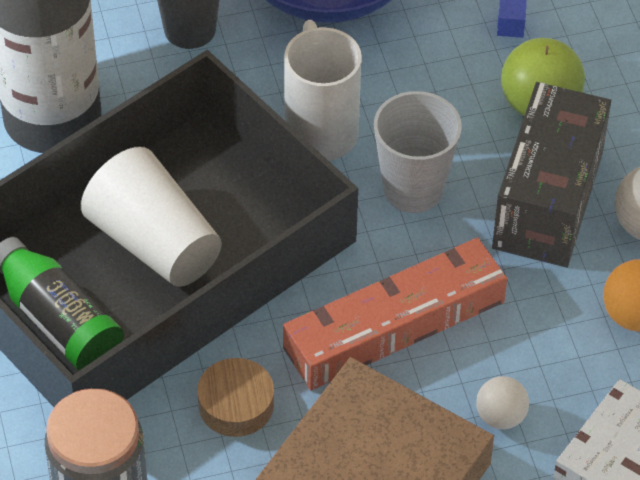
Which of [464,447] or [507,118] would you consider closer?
[464,447]

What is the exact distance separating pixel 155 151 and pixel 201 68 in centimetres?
8.5

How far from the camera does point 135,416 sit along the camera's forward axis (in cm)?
184.9

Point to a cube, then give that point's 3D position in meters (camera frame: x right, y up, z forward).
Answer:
(511, 18), at (0.174, 0.201, 2.212)

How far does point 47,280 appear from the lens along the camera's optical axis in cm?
200.0

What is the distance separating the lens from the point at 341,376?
1.96m

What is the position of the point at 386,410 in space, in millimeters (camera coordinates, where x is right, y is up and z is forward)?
(53, -136, 1936)

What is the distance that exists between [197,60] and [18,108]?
160 mm

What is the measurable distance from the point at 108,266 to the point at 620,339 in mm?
437

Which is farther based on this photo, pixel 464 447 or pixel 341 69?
pixel 341 69

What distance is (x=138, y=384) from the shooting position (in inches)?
78.34

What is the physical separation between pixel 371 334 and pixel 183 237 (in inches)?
6.87

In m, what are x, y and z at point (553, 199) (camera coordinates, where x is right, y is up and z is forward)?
(0.194, 0.034, 2.024)

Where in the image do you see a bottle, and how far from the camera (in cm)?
[57, 305], 198.7 cm

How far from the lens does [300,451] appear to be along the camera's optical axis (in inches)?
75.30

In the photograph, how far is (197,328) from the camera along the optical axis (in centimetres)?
199.7

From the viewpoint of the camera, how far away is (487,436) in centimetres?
192.3

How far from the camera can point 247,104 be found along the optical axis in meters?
2.10
